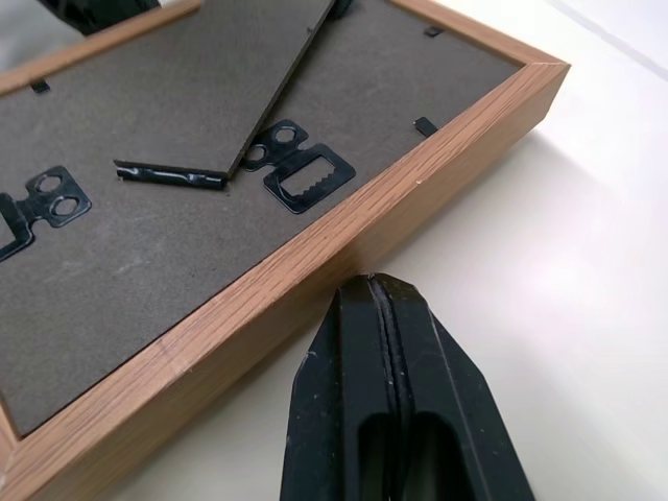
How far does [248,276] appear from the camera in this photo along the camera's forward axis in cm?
8.7

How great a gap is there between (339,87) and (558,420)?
4.34 inches

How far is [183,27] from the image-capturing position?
15.4cm

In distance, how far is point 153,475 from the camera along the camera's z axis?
0.094 meters

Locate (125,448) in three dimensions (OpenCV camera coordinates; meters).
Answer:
(-0.038, 0.037, 0.076)

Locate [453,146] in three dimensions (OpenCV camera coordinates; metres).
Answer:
(0.032, -0.026, 0.103)

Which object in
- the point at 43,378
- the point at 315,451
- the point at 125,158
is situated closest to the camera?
the point at 315,451

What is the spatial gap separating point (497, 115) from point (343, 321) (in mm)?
76

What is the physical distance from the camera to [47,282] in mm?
92

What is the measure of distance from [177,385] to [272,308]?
2.3 centimetres

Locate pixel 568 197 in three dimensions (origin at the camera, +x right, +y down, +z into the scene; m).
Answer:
(0.081, -0.018, 0.137)

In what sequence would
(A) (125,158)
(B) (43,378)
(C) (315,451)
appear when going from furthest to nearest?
1. (A) (125,158)
2. (B) (43,378)
3. (C) (315,451)

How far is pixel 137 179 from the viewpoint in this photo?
0.358 feet

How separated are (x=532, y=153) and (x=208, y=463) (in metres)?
0.143

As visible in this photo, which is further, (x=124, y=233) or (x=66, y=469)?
(x=124, y=233)

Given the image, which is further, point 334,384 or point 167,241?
point 167,241

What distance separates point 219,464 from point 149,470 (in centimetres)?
1.6

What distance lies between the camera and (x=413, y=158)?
103mm

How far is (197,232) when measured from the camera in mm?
97

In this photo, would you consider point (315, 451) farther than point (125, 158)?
No

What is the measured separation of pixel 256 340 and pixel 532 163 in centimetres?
11.7

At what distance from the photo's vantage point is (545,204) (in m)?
0.136

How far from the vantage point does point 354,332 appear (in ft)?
0.225
